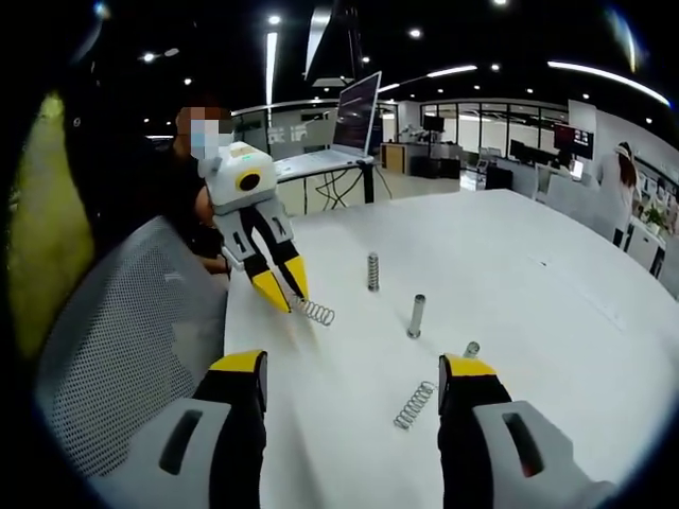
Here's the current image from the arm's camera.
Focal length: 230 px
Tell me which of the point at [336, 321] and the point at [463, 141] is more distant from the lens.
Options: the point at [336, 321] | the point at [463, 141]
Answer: the point at [463, 141]
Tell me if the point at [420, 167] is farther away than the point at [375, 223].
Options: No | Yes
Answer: Yes
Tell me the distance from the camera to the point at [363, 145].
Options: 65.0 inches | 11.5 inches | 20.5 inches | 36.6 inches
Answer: 20.5 inches
